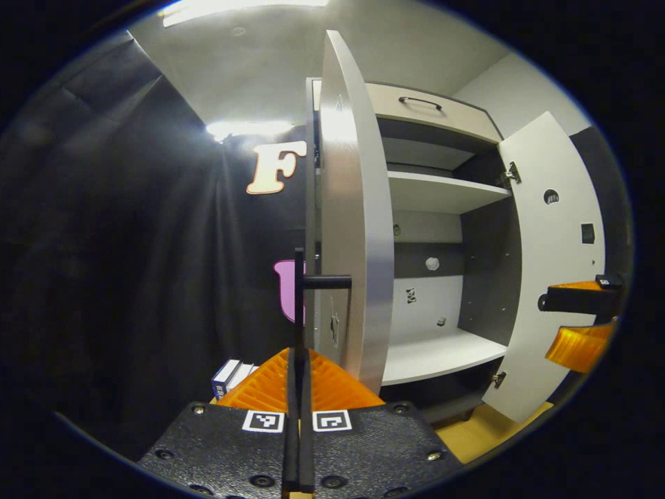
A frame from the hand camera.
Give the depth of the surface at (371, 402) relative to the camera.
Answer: Somewhere near 75 mm.
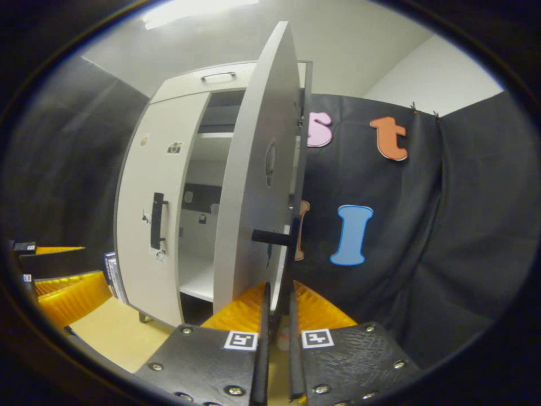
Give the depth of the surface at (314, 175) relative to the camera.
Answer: Somewhere near 776 mm.
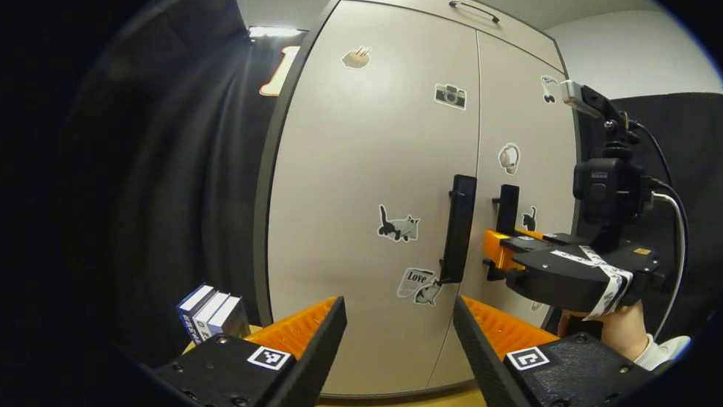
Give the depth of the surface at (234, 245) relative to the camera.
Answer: Somewhere near 810 mm.
